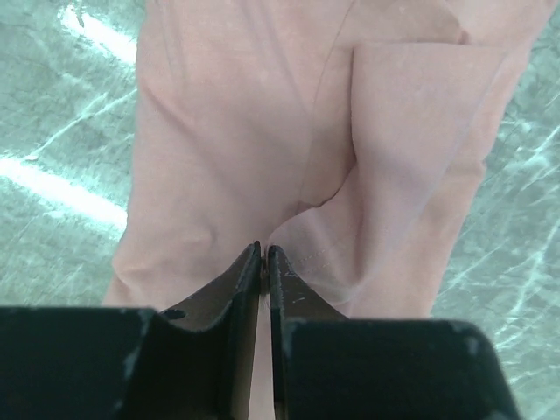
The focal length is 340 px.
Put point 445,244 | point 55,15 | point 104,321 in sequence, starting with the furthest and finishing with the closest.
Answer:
point 445,244 > point 55,15 > point 104,321

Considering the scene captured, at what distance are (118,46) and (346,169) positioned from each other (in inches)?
5.10

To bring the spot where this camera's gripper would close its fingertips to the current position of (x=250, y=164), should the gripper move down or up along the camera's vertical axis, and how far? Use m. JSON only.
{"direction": "up", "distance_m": 0.042}

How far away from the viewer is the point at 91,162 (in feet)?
0.563

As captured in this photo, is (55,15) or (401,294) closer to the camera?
(55,15)

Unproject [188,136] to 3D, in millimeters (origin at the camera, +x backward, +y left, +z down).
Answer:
(-164, 43, -36)

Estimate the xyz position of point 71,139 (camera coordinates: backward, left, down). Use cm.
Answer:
(-16.7, 10.2, -3.6)

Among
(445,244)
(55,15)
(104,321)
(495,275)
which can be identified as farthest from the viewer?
(495,275)

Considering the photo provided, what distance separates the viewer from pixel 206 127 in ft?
0.542

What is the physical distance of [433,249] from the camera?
0.752 feet

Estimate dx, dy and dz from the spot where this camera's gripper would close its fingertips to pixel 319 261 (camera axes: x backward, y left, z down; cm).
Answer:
(-3.2, -2.8, 0.8)

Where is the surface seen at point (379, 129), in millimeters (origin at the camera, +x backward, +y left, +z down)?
(-169, -50, -41)

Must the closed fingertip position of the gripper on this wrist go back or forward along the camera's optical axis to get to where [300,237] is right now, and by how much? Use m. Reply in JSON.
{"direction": "forward", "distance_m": 0.026}

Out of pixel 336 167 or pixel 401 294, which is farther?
pixel 401 294

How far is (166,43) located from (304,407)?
6.50 inches

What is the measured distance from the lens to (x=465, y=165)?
21.0 centimetres

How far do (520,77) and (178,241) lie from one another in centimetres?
22.0

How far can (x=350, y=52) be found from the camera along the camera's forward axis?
0.174 metres

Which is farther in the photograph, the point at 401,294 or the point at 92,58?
the point at 401,294

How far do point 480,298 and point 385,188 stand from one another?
14.6 cm

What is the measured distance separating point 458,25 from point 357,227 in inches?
4.88

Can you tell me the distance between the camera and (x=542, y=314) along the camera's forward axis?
0.273 meters

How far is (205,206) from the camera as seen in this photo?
0.566 feet

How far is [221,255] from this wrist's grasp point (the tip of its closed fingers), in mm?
41

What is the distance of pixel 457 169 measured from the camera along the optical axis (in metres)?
0.211

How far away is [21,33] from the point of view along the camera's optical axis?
5.96 inches

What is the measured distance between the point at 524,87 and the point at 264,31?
6.72 inches
